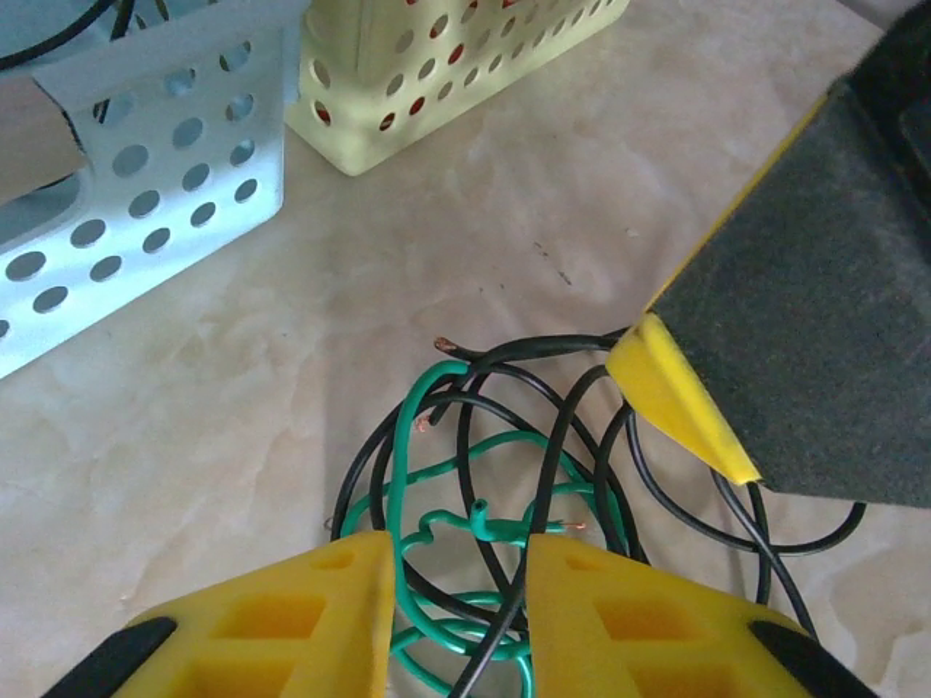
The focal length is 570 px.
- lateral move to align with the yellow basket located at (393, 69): Left 2.1 cm
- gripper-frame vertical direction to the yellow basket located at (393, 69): Up
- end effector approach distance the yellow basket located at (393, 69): 12.2 cm
